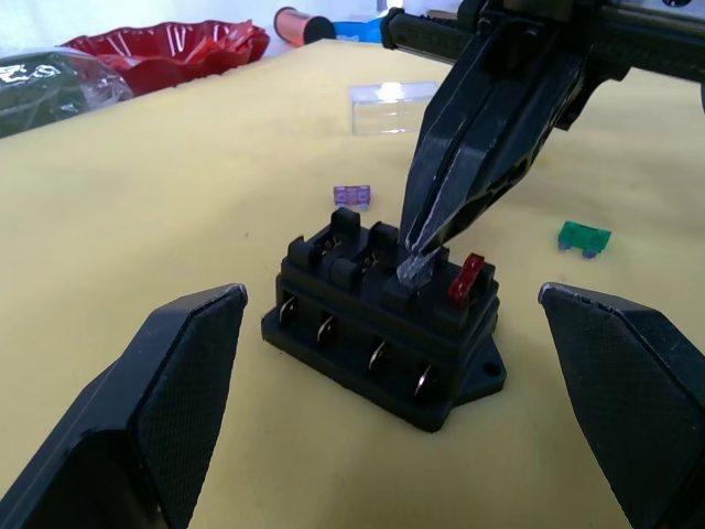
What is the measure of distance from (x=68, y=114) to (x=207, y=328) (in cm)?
39.3

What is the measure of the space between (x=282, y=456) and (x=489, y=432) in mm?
57

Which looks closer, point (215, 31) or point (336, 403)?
point (336, 403)

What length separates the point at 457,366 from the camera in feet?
0.380

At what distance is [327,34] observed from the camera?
613mm

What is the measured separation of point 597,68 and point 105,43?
582 mm

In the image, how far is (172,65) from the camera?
43.1 centimetres

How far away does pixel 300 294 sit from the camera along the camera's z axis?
136mm

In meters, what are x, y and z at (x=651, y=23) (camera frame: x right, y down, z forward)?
(0.082, -0.064, 0.116)

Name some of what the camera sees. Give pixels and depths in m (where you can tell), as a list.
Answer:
- purple fuse (353, 197): 0.224 m
- grey-white fuse (418, 270): 0.123 m
- black fuse box (364, 343): 0.131 m
- red fuse (468, 279): 0.118 m
- clear cover (391, 108)

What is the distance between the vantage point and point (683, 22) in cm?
11.4

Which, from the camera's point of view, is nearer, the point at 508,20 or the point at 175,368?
the point at 175,368

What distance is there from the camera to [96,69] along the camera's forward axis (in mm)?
392

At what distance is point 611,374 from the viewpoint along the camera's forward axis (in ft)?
0.246

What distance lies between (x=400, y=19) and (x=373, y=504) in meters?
0.165

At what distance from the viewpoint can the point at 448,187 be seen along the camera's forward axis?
11.5cm

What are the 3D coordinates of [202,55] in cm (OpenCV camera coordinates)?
(-15.3, -21.0, 44.8)

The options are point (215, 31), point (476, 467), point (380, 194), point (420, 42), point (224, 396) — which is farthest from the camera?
point (215, 31)
